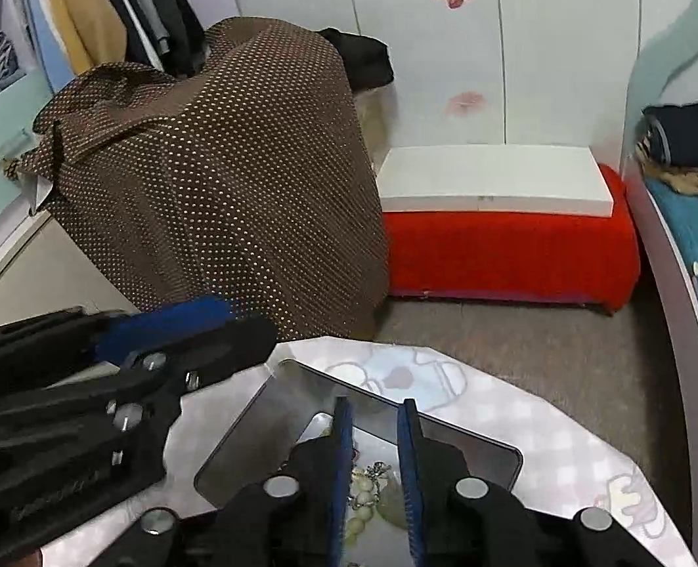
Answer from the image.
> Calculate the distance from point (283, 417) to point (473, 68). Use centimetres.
108.9 cm
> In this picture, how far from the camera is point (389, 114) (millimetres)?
1166 mm
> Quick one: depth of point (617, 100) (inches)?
34.8 in
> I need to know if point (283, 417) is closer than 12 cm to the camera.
No
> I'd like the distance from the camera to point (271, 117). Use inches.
24.6 in
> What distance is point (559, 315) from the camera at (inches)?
42.6 in
